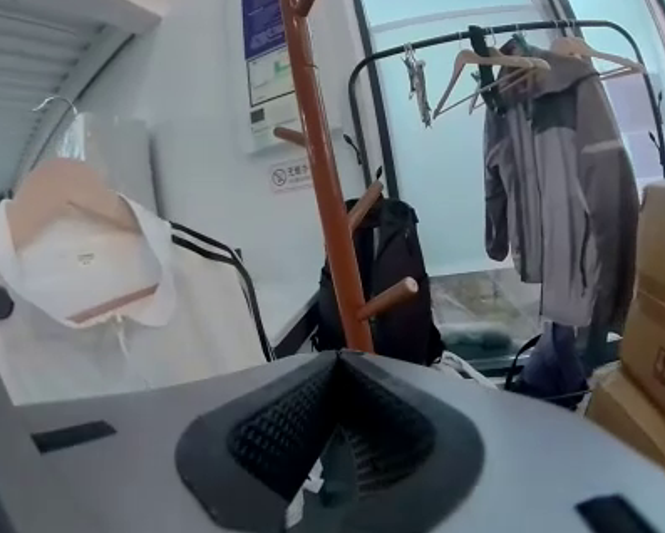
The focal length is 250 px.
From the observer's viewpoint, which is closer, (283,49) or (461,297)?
(283,49)

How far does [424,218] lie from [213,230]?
958 mm

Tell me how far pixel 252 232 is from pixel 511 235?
3.313 feet

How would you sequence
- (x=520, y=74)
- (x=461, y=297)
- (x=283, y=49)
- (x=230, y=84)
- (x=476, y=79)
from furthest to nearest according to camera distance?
(x=461, y=297)
(x=230, y=84)
(x=283, y=49)
(x=476, y=79)
(x=520, y=74)

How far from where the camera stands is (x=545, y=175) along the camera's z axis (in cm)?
55.3

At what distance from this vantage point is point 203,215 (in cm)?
109.3

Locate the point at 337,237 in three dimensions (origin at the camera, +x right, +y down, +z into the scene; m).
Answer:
(0.006, -0.033, 0.287)

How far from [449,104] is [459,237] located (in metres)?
0.562

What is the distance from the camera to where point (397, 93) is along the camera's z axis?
2.972 ft

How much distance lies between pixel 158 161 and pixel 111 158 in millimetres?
252

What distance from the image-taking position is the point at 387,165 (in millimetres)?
999

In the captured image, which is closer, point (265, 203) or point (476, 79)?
point (476, 79)

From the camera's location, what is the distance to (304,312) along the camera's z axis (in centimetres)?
77.2

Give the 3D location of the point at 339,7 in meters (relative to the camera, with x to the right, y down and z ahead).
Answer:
(0.017, -0.925, 0.625)

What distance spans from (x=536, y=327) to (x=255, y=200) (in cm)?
172.5

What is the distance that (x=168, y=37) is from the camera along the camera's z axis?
881 millimetres

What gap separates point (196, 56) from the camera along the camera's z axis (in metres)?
0.860

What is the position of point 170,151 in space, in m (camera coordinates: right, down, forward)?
(-0.823, -0.545, 1.054)

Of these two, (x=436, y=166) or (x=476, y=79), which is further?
(x=436, y=166)

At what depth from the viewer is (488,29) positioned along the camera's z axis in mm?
476

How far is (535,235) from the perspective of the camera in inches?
26.14

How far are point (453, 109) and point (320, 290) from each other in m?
0.893

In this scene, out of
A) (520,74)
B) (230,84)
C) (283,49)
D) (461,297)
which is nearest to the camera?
(520,74)
